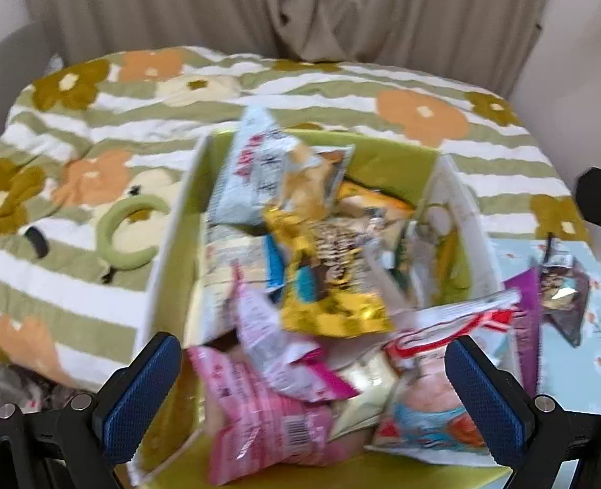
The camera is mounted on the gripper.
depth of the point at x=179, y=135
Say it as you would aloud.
Seven hundred seventy-three millimetres
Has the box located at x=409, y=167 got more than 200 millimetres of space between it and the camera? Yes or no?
Yes
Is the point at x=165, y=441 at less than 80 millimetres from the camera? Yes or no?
No
